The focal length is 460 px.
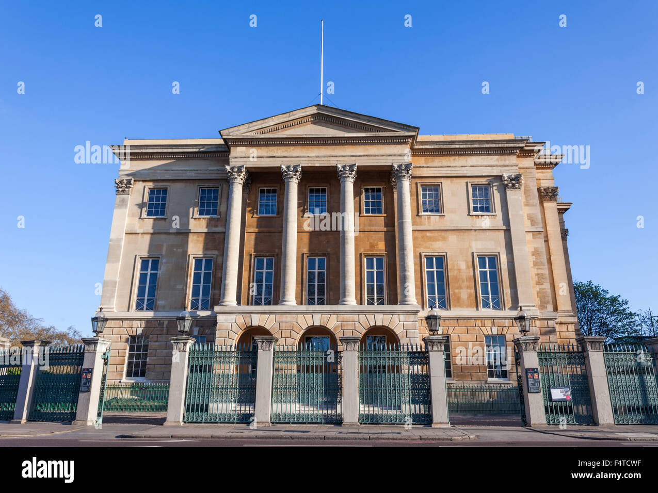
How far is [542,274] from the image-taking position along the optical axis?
28416 millimetres

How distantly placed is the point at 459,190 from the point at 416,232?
4124mm

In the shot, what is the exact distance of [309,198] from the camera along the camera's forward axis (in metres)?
30.0

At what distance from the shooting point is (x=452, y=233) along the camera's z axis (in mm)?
28710

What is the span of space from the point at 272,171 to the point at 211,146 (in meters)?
4.89

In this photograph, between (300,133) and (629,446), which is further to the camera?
(300,133)

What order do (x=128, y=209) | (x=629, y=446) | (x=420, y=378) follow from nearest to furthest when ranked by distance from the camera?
(x=629, y=446) < (x=420, y=378) < (x=128, y=209)

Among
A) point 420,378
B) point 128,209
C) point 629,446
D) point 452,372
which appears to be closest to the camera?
point 629,446

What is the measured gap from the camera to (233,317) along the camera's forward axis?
1015 inches

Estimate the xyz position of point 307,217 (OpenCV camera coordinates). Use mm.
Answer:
(-1394, -1849, 29335)

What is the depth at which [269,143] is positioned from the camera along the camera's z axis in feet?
95.6

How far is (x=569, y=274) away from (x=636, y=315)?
28237 mm

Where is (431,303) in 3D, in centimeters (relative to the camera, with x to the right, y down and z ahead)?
(617, 344, 2745)

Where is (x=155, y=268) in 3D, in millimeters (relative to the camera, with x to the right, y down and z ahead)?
(-11147, 1406, 29339)

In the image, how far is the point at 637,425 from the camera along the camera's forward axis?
16755 millimetres

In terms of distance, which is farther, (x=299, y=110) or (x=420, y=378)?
(x=299, y=110)

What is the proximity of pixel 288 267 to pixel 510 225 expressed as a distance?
14.1 meters

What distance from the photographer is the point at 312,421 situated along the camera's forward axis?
1622cm

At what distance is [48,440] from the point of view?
1204 centimetres

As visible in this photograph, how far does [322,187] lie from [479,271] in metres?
11.3

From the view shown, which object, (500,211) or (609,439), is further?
(500,211)

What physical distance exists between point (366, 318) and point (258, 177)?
12006 millimetres

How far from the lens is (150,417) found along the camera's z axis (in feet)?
67.0
